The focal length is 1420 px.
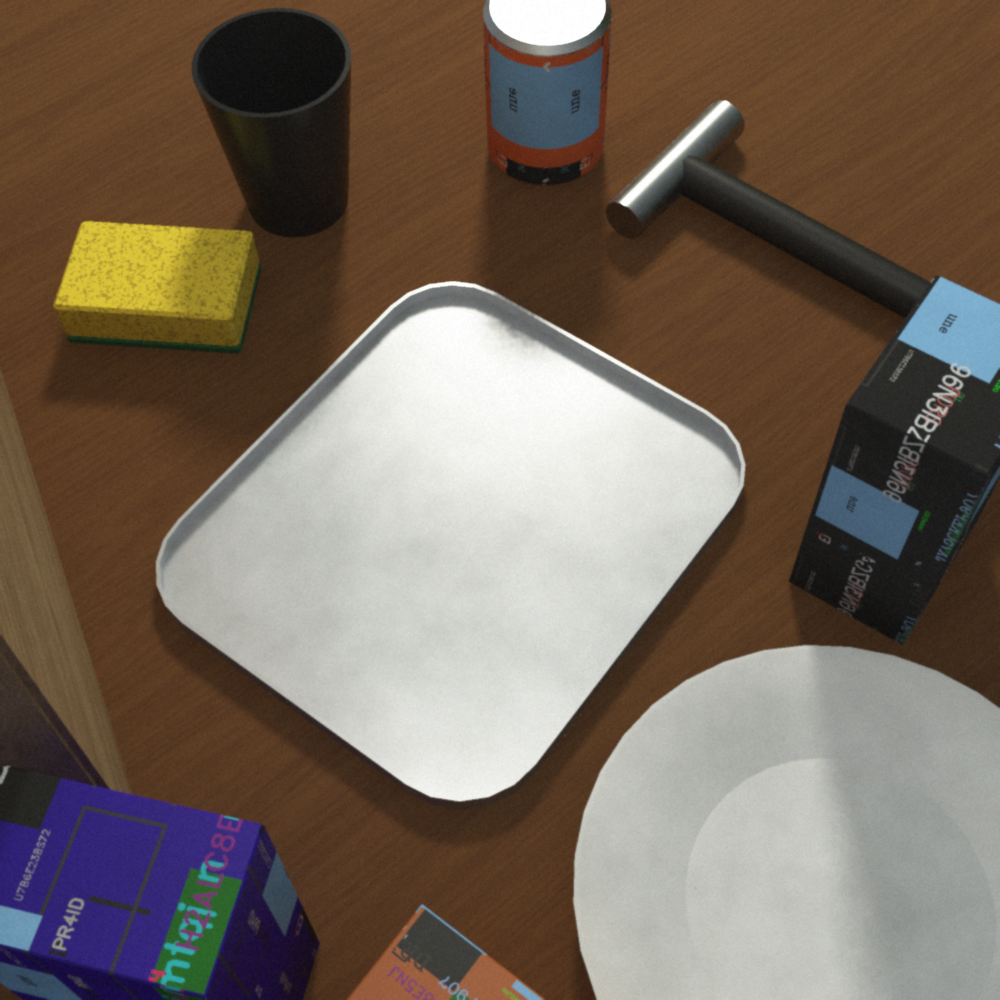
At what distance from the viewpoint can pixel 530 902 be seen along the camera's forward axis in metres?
0.65

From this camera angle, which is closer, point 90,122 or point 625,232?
point 625,232

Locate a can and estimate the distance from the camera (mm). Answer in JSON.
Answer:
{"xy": [546, 86], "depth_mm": 814}

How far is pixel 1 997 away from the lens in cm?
63.1

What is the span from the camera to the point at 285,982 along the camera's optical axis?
1.925 ft

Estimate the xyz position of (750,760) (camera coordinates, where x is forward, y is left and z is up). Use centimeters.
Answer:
(67.7, -12.0, -12.5)

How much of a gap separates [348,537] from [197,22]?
0.43 metres

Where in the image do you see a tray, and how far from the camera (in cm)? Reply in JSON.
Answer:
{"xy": [452, 540], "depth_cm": 74.9}

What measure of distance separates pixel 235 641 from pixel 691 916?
262 millimetres

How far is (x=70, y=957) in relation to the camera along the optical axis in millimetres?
481

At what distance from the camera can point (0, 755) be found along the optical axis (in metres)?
0.54

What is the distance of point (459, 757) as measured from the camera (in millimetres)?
684

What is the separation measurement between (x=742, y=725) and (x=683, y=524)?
0.12m

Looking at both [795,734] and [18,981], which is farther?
[795,734]

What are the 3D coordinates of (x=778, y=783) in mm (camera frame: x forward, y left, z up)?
(673, -132, -135)

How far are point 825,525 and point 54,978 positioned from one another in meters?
0.39

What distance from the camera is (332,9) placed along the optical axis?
979 millimetres

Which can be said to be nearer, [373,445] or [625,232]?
[373,445]

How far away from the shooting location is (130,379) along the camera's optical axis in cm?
81.2
